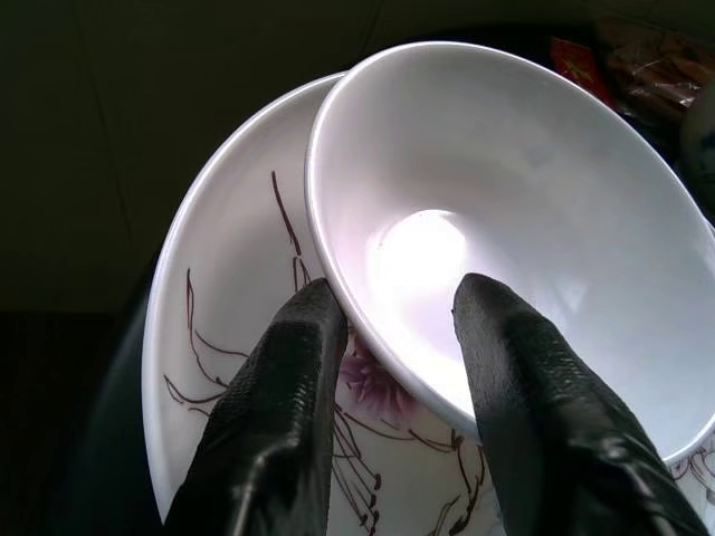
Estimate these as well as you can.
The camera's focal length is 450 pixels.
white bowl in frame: Yes
